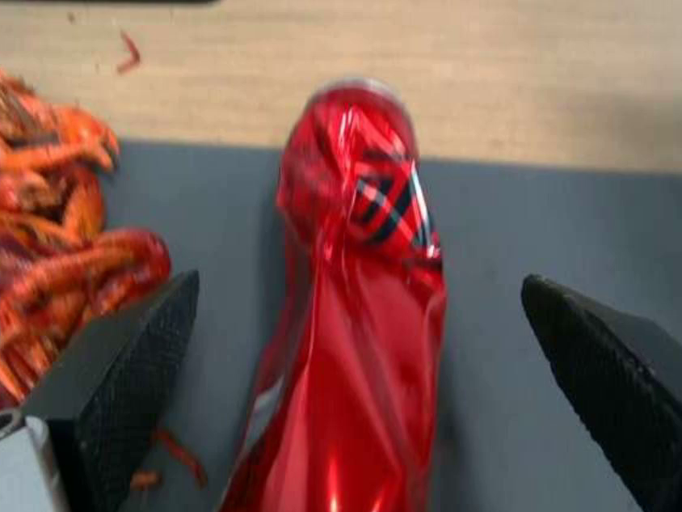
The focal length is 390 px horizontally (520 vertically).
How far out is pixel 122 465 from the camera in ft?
0.248

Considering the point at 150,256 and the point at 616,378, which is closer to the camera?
the point at 616,378

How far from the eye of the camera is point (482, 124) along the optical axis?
23.3cm

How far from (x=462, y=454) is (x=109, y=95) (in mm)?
245

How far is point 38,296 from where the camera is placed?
0.422 feet

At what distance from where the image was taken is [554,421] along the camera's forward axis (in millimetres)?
143

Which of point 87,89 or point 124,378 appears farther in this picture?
point 87,89

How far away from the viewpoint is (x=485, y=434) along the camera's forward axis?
0.139 m

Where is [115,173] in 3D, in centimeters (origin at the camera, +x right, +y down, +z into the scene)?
(-11.6, -3.2, 19.8)

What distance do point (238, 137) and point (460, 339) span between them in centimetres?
14.2

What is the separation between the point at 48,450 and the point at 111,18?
11.75 inches

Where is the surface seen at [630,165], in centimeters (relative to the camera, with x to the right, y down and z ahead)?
(15.6, -3.7, 21.8)

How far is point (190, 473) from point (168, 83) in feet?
0.620

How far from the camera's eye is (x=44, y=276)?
0.428 ft

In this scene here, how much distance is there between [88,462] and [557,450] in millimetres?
140

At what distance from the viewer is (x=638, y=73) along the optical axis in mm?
267

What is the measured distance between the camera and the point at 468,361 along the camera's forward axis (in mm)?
153

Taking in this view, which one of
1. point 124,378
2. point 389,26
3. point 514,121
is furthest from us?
point 389,26

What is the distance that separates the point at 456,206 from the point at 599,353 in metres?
0.111

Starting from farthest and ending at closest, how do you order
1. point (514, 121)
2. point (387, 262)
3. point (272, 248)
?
point (514, 121)
point (272, 248)
point (387, 262)

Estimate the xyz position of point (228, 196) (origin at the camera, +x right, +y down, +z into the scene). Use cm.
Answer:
(-5.6, -2.2, 19.4)

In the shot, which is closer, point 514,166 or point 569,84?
point 514,166

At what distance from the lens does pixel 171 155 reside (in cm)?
20.8
